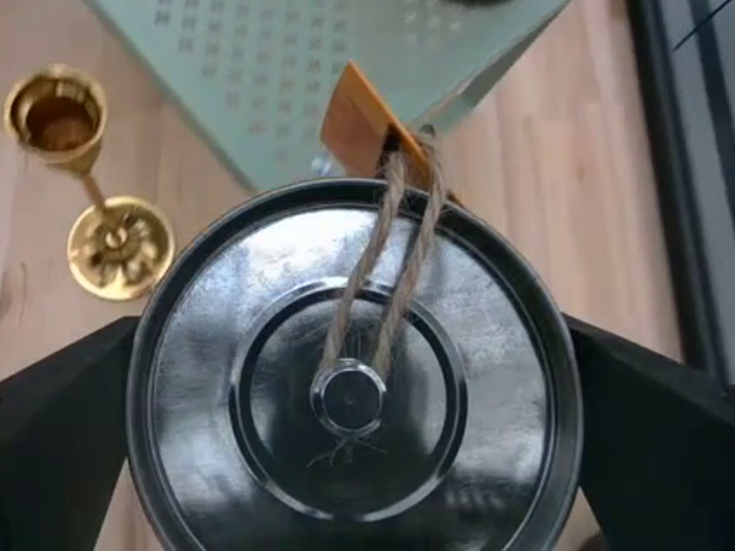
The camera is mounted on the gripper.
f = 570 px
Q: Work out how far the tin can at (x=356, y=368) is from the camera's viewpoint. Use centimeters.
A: Somewhere near 9.3 cm.
